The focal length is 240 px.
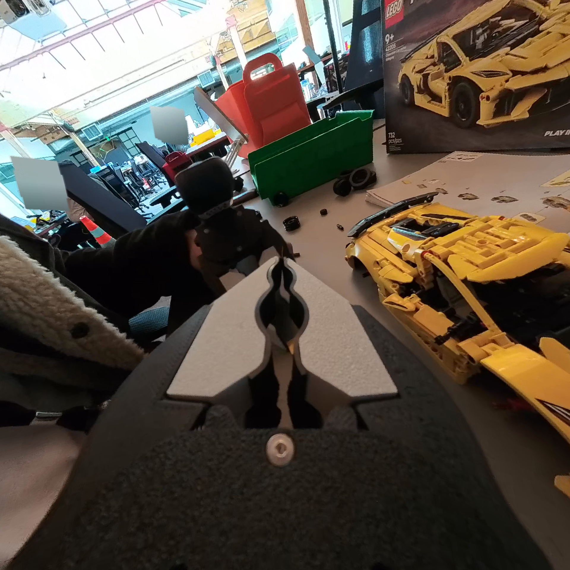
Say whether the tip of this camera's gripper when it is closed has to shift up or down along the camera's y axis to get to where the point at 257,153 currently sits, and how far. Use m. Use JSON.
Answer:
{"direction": "up", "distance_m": 0.364}

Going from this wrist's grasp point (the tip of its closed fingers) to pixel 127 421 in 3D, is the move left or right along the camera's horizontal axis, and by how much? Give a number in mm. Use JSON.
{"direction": "left", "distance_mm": 38}

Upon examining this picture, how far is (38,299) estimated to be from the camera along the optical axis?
191 millimetres

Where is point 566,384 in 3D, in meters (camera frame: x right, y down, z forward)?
(0.133, 0.047, 0.113)

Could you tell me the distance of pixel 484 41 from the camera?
343 millimetres

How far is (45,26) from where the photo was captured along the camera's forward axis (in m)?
3.092

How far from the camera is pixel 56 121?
15.469 feet

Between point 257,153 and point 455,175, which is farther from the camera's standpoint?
point 257,153

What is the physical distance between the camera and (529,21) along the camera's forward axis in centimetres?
30.3

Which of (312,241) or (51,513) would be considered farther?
(312,241)

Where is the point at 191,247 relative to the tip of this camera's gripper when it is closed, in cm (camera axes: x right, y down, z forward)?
(-11.5, -3.2, 14.7)

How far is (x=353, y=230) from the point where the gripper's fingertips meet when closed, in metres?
0.154

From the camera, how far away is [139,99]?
15.946 ft

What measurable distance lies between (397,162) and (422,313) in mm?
465

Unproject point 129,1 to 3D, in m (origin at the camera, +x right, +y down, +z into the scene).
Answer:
(-2.648, -4.843, 4.082)

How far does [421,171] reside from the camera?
0.431m

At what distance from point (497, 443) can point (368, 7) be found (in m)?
1.591

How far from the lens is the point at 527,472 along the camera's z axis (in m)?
0.129

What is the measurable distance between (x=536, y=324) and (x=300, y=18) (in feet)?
19.720

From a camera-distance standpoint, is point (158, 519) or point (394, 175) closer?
point (158, 519)

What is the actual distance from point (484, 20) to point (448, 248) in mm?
401

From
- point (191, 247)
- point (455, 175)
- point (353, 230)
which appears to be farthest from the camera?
point (455, 175)

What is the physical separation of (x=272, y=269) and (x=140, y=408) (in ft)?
0.254

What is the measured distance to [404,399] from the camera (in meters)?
0.063

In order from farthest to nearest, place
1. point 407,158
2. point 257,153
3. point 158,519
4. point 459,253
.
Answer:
point 257,153, point 407,158, point 459,253, point 158,519

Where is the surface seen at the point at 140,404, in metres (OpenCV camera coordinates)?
(-0.037, 0.031, 0.062)
